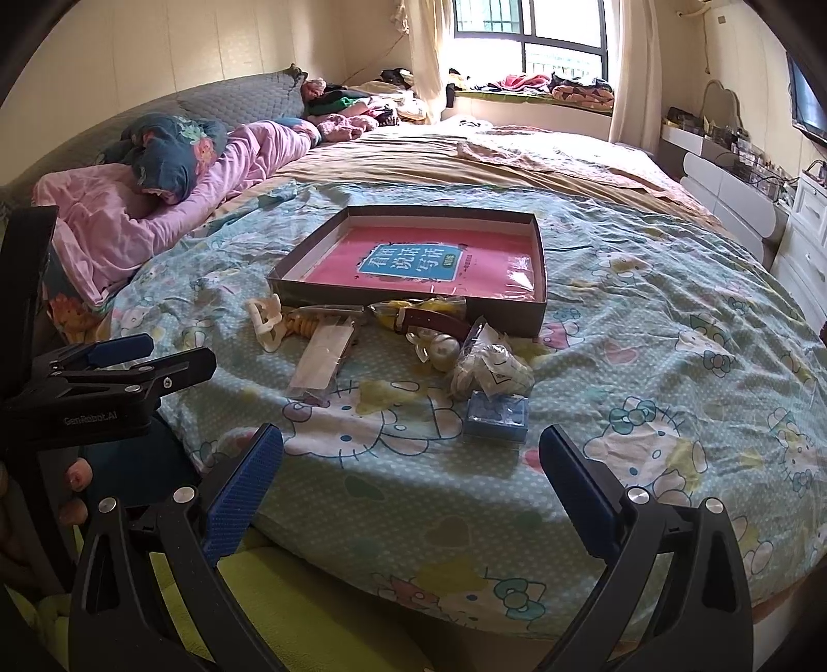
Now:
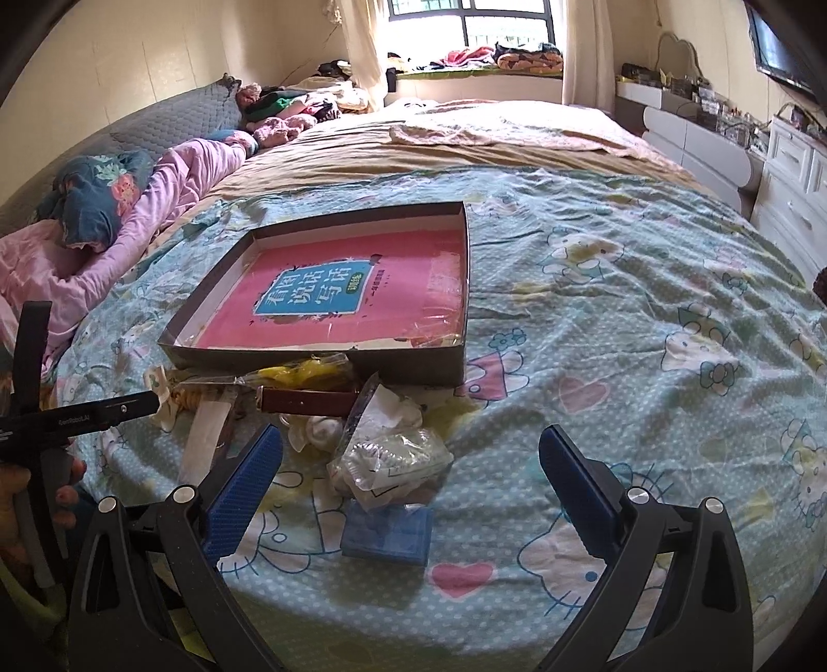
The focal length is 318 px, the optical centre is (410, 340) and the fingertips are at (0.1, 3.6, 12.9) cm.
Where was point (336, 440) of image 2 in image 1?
[456, 355]
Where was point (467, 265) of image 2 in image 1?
[541, 258]
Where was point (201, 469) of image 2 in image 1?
[324, 373]
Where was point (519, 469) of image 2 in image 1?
[580, 392]
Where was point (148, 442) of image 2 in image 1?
[248, 358]
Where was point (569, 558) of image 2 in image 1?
[618, 455]
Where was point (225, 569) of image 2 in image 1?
[344, 454]
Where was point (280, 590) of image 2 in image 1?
[401, 467]
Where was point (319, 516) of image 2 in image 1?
[435, 412]
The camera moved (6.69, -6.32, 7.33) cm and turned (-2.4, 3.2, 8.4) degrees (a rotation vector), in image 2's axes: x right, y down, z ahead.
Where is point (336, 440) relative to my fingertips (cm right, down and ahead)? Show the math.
Same point in image 1: (456, 355)
Lens distortion: small
Corrected for the turn = (456, 355) rotated by (2.4, -3.2, -8.4) degrees = (439, 336)
Disparity in y = 336 − 440 = -104 px
Pixels from centre = 336 − 340 = -4 px
Depth = (focal length × move down − pixels from centre × move ahead) ÷ disparity = (318 × (-6.32) − (-4) × 7.33) ÷ (-104) = (-2009.76 − (-29.32)) ÷ (-104) = -1980.44 ÷ (-104) = 19.0 cm
Right of the camera ≈ -4.7 cm
Down from the camera ≈ 6.3 cm
Offset = (right, down, depth) − fingertips = (-4.7, 6.3, 19.0) − (0.1, 3.6, 12.9) = (-4.8, 2.7, 6.1) cm
Between the fingers? no
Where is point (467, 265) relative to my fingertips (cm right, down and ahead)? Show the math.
Same point in image 1: (541, 258)
Lens distortion: too large to triangulate
Estimated depth ≈ 25.2 cm
Right of the camera ≈ 4.6 cm
Down from the camera ≈ -6.1 cm
Offset = (right, down, depth) − fingertips = (4.6, -6.1, 25.2) − (0.1, 3.6, 12.9) = (4.5, -9.7, 12.3) cm
Between the fingers? no
